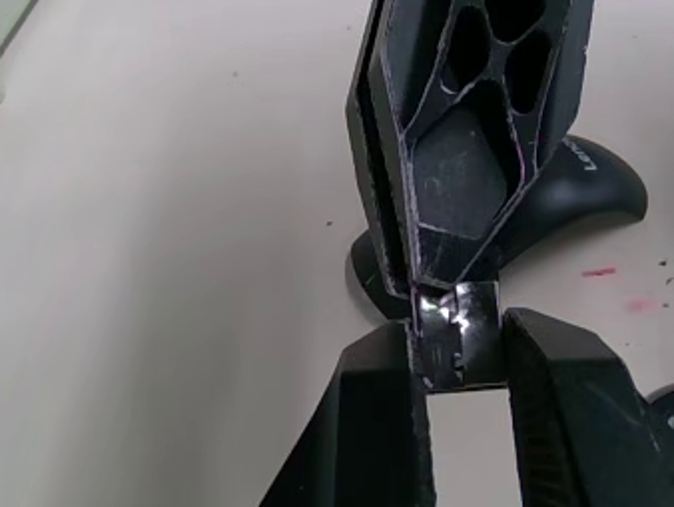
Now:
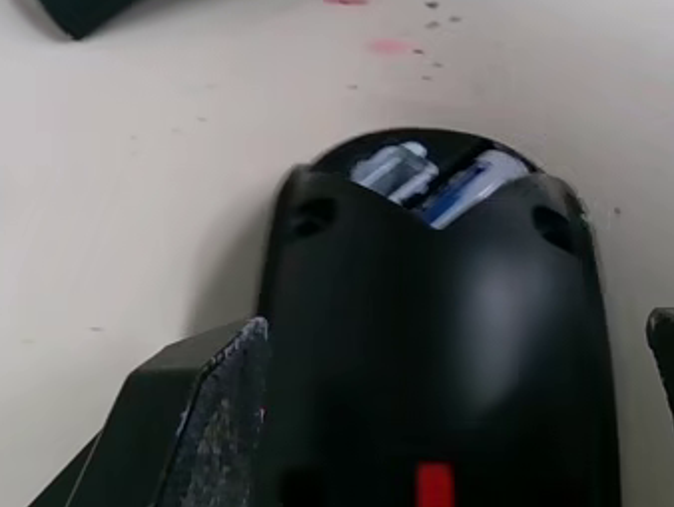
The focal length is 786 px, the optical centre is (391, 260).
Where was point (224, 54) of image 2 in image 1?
hidden
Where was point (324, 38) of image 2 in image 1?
[592, 307]
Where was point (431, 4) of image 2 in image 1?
[663, 263]
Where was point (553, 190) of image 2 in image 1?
out of view
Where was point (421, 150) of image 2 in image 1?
out of view
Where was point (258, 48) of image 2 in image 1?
hidden
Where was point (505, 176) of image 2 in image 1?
out of view
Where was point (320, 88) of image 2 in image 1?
hidden
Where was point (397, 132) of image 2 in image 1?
out of view
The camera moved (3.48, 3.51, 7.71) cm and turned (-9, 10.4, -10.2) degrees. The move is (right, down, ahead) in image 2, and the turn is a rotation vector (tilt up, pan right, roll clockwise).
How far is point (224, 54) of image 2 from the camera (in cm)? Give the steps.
In image 1: hidden, so can't triangulate
Estimated depth ≈ 18.4 cm
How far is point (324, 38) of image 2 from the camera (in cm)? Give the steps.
In image 1: (592, 307)
Lens distortion: small
Without the rotation = (592, 307) rotated by (9, -10.4, 10.2) degrees = (445, 205)
Parallax in y = 205 - 38 = 167 px
Pixels from centre = 205 - 260 = -55 px
Depth = (focal length × move down - pixels from centre × move ahead) / parallax = (786 × 3.51 - (-55) × 7.71) / 167 = (2758.86 - (-424.05)) / 167 = 3182.91 / 167 = 19.1 cm
